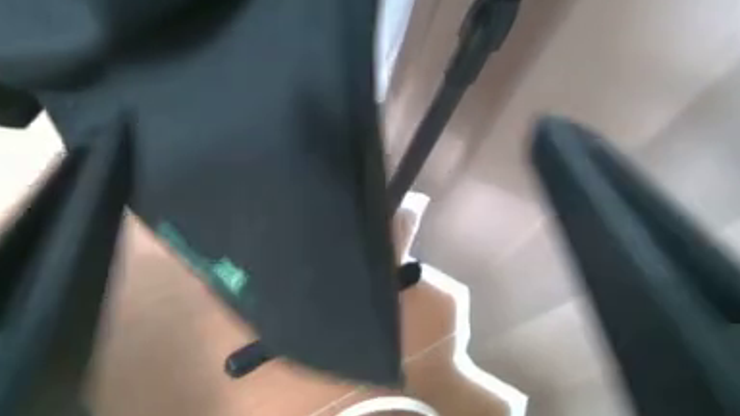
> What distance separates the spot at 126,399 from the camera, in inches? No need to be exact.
40 inches
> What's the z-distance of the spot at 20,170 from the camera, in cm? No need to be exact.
113 centimeters
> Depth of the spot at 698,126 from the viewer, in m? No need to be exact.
0.61 meters
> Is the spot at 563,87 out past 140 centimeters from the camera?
No
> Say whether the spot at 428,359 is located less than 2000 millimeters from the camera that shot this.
Yes
